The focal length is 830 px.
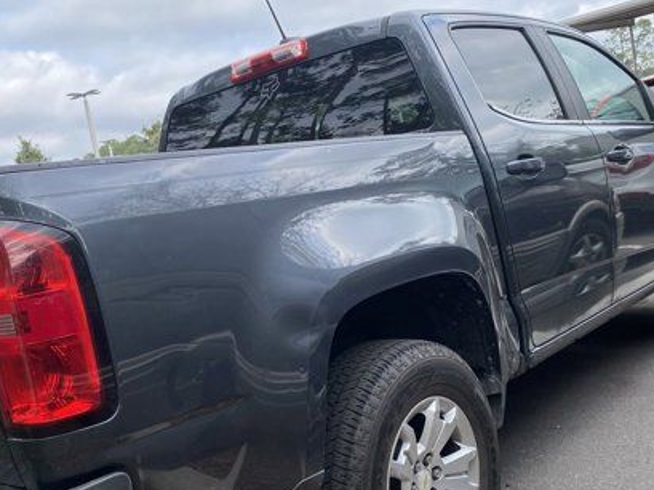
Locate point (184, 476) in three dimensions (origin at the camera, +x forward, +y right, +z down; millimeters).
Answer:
(1932, -339, 552)

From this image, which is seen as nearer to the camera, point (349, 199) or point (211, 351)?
point (211, 351)

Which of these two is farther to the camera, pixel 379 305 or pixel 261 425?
pixel 379 305

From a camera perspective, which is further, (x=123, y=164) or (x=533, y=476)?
(x=533, y=476)

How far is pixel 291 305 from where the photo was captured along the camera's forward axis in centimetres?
214

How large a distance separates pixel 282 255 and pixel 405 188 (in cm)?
68

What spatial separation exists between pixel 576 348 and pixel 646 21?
101 ft

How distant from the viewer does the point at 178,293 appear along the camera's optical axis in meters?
1.91

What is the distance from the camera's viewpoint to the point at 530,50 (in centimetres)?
385

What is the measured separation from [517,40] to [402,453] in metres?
2.10

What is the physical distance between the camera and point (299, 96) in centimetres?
352

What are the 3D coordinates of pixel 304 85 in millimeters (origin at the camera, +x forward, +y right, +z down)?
(3506, -97, -662)

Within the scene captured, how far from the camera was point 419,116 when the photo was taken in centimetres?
320

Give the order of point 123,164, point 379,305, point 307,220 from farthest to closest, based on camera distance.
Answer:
point 379,305 → point 307,220 → point 123,164

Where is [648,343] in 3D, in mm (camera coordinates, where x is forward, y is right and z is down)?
(5272, 1972, 612)

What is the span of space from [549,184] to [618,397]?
1536mm

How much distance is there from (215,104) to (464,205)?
1462mm

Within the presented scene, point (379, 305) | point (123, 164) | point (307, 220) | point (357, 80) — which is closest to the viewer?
point (123, 164)

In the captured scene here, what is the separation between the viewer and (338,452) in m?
2.28

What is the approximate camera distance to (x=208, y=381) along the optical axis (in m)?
1.97

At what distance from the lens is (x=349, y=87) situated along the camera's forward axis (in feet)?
11.2

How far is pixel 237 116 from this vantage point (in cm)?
375

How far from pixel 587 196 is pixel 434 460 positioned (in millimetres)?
1588
